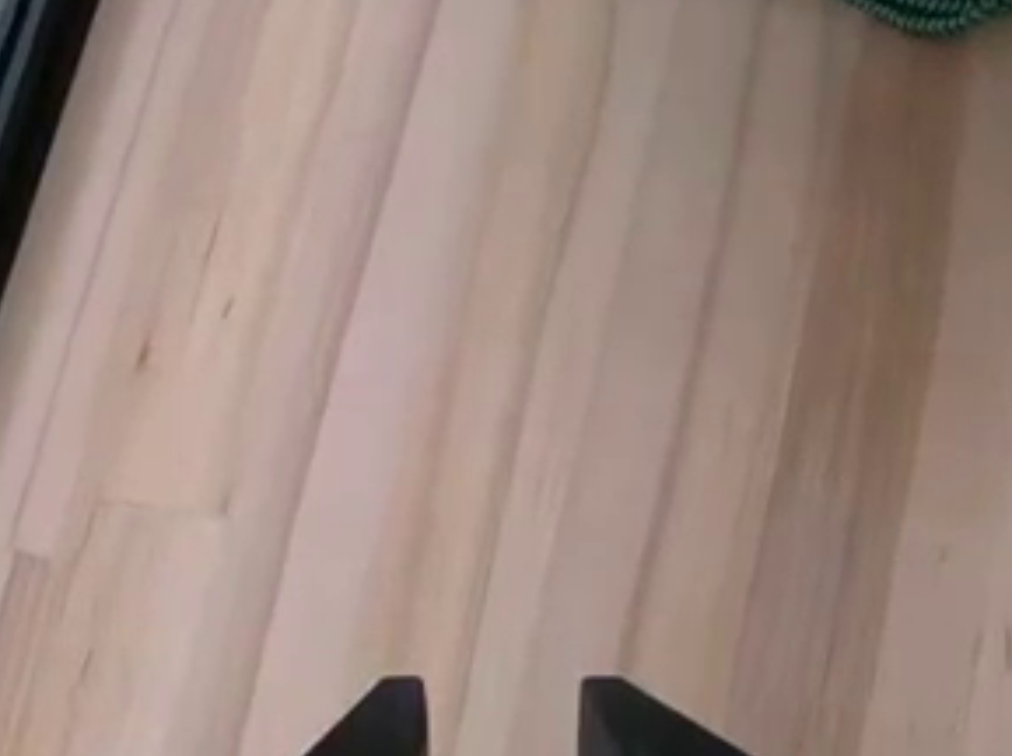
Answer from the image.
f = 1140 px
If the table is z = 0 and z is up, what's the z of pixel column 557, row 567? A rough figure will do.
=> 0 in
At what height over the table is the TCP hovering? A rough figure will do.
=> 6 in
